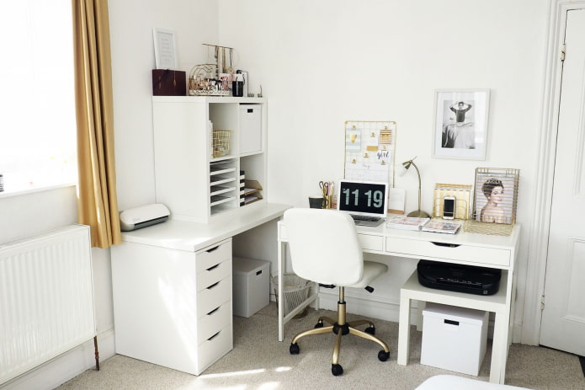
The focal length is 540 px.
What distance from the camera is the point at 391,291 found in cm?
357

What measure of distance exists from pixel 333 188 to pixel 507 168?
3.59 ft

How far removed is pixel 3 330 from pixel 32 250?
363 millimetres

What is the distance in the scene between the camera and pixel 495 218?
3148mm

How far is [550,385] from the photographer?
2783 millimetres

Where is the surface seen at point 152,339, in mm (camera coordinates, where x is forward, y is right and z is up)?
(2965, -774, -801)

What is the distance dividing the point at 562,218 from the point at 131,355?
2.59 m

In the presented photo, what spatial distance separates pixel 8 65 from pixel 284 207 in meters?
1.89

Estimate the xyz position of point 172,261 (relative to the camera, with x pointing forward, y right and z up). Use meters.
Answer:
(2.82, -0.63, -0.35)

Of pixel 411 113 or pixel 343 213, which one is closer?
pixel 343 213

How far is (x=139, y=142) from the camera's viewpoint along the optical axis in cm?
318

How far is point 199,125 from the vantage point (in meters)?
3.10

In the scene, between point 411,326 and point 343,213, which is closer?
point 343,213

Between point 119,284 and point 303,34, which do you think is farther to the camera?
point 303,34

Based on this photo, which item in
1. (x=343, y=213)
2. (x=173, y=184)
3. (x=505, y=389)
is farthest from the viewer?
(x=173, y=184)

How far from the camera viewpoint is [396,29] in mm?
3303

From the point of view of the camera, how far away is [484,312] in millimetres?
2932

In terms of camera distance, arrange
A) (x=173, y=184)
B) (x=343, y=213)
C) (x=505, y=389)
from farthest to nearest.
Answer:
(x=173, y=184) > (x=343, y=213) > (x=505, y=389)

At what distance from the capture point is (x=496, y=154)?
3.17 m

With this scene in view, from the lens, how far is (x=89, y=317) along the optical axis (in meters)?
2.78

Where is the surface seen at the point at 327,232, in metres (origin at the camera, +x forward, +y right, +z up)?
(2.79, 0.18, -0.19)

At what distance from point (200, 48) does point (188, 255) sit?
1.57 m

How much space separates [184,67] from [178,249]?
4.36 feet
